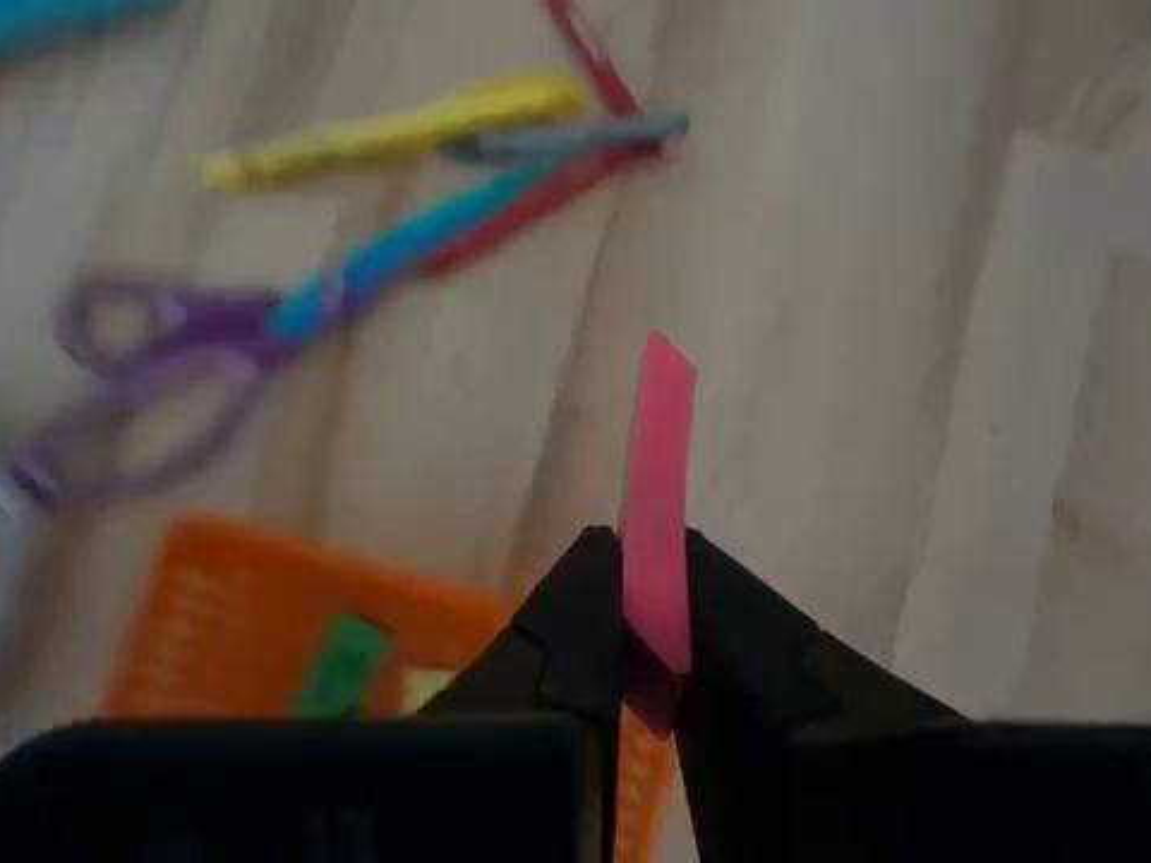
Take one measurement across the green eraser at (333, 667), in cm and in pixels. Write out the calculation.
Real span: about 2.1 cm
Endpoints: (313, 658), (370, 684)
Span in pixels = sqrt((370 - 313)^2 + (684 - 658)^2) = 63 px
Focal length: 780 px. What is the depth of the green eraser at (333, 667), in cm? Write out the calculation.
Depth = focal length * real span / span in pixels = 780 * 2.1 / 63 = 26.0 cm
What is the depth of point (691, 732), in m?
0.084
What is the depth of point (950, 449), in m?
0.280
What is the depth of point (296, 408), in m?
0.269
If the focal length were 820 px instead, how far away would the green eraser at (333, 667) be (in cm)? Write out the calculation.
Depth = focal length * real span / span in pixels = 820 * 2.1 / 63 = 27.3 cm
